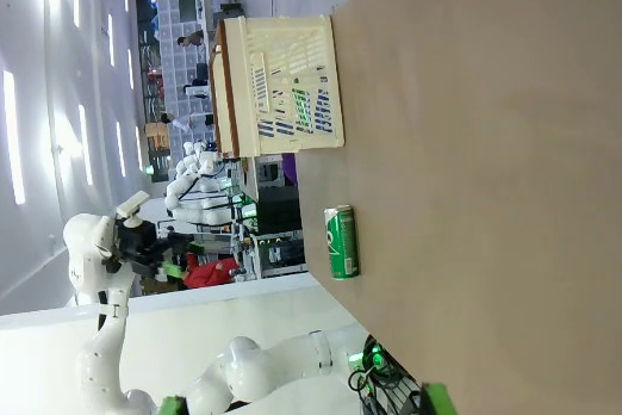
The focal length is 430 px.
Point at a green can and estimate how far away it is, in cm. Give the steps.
Location: (340, 242)
Endpoints: (338, 207), (346, 278)
Size in the image = sqrt((346 - 338)^2 + (278 - 207)^2) = 71 px
Real size ≈ 12.7 cm
Distance from the camera = focal length * real size / size in the image = 430 * 12.7 / 71 = 76.9 cm
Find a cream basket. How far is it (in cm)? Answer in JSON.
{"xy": [284, 84], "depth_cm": 69.1}
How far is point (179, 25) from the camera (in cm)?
510.6
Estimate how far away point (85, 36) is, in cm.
381.3
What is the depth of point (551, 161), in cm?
27.9
